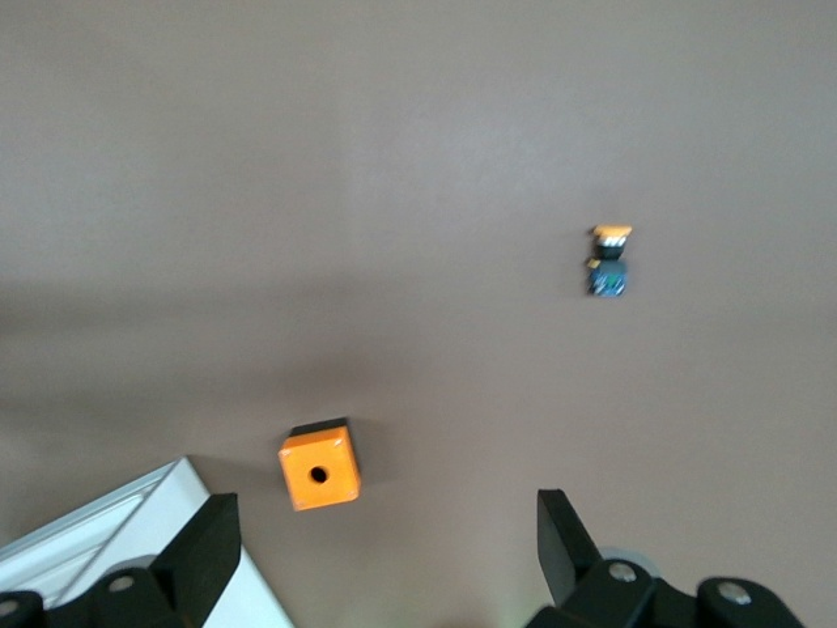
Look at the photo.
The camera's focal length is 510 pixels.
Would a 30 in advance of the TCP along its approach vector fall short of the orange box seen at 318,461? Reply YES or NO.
NO
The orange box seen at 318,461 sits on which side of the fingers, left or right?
left
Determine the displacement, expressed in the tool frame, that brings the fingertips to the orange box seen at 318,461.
left 4.0 in, down 5.9 in, forward 15.4 in
